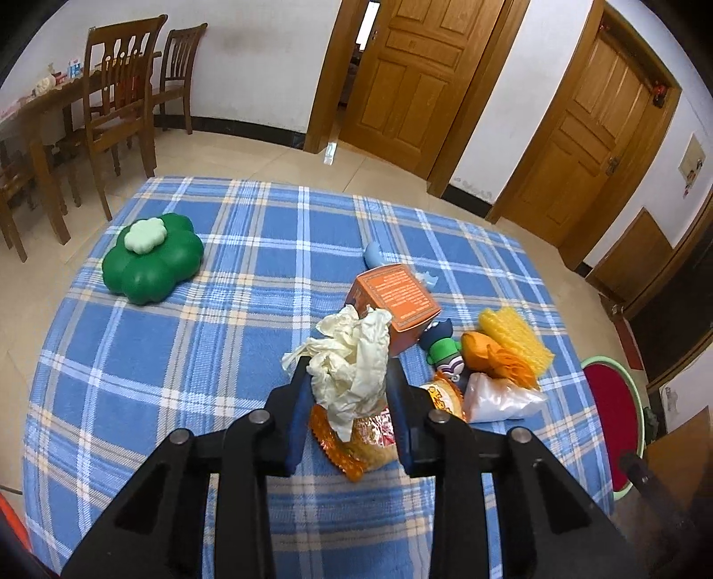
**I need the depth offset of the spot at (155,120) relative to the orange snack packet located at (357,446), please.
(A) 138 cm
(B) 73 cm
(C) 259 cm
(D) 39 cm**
(A) 138 cm

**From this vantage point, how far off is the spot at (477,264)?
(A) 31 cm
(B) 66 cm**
(A) 31 cm

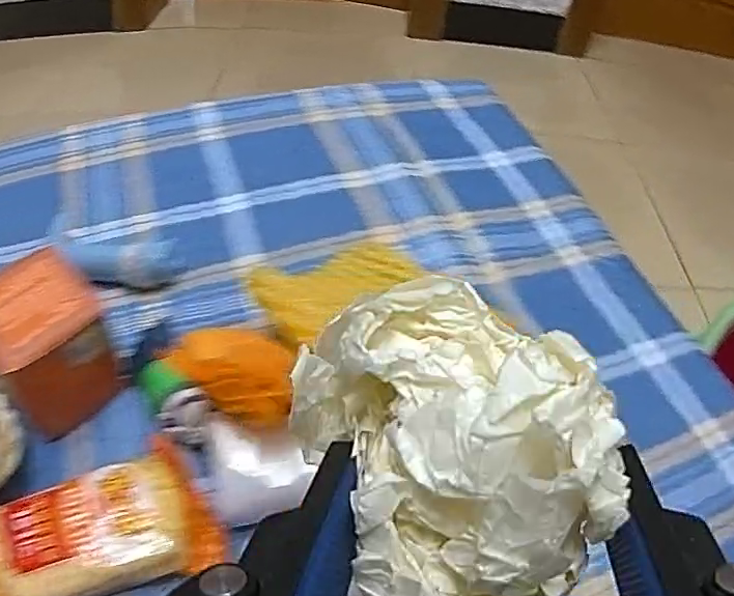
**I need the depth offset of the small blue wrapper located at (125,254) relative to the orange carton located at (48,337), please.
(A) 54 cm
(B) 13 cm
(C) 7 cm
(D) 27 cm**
(C) 7 cm

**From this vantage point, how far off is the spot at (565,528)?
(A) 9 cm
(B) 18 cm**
(A) 9 cm

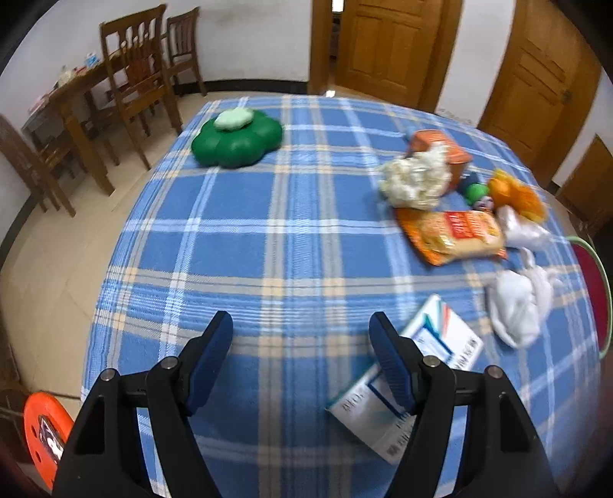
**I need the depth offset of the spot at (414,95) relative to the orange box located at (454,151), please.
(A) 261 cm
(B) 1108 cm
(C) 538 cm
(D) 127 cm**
(D) 127 cm

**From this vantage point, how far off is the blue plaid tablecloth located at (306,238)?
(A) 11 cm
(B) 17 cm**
(B) 17 cm

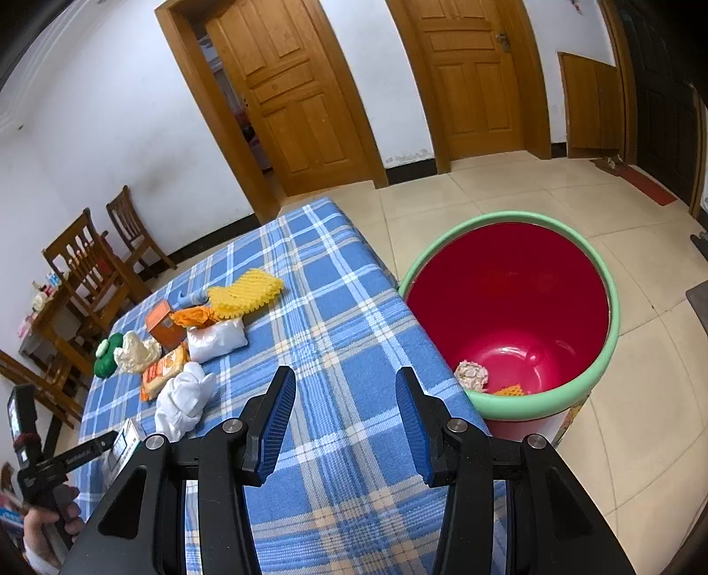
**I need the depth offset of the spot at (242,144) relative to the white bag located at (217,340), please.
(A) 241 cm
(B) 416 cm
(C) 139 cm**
(C) 139 cm

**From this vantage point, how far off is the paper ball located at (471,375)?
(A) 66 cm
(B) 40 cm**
(B) 40 cm

